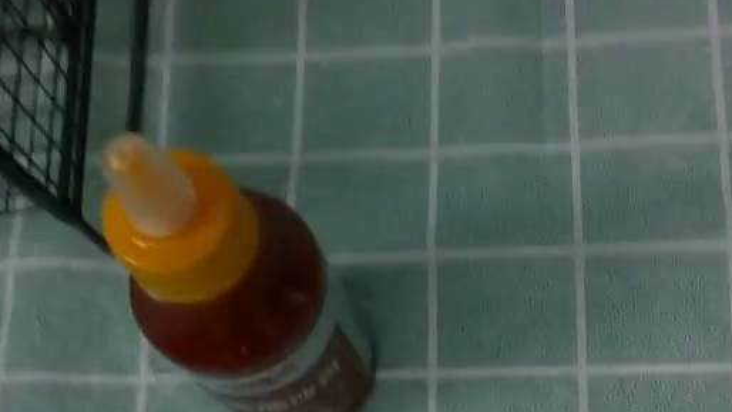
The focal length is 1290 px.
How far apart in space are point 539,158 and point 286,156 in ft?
0.283

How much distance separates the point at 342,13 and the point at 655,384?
0.173 metres

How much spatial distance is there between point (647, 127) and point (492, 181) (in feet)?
0.178

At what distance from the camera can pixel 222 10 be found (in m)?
0.475

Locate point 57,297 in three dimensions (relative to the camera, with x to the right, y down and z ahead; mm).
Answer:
(-104, 31, 439)

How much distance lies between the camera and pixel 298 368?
0.338 meters

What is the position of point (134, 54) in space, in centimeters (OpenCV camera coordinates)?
(-8.3, -5.4, 47.3)

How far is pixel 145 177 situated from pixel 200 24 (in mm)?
215

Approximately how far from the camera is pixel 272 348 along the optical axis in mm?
320

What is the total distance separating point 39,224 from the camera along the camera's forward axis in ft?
1.478

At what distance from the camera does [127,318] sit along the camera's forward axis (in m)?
0.433

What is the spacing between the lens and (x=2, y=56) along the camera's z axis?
480mm

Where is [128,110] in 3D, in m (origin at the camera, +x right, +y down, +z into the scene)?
(-0.084, -0.033, 0.464)

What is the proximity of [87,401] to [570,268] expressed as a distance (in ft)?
0.536

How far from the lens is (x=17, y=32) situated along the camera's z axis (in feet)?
1.575

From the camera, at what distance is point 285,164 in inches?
17.57

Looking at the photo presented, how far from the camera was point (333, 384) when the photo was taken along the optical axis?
0.367m

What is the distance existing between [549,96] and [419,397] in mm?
113
